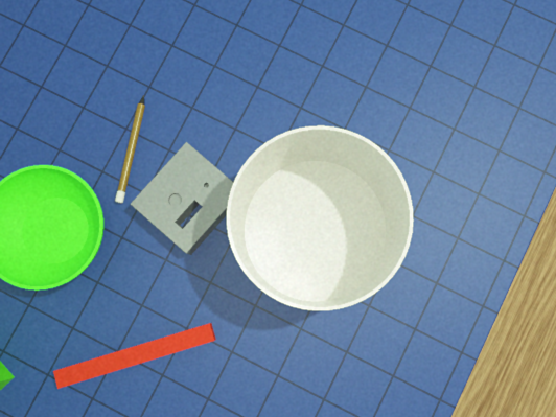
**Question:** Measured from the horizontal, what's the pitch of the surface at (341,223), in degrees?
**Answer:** 0

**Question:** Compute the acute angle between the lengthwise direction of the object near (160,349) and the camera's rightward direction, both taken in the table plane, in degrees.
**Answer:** 17

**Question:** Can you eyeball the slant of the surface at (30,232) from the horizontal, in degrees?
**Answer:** 0

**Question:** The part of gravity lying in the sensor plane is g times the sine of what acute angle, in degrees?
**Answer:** 9

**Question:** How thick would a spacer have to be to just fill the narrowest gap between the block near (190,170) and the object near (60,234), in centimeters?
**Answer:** 2.9

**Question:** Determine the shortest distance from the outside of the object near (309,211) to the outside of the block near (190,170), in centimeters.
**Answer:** 0.7

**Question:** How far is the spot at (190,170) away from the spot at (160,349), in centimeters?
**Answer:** 19.5

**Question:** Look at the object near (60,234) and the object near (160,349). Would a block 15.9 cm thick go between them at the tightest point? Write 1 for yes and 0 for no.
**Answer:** 0

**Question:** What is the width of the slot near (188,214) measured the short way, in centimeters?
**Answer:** 1.2

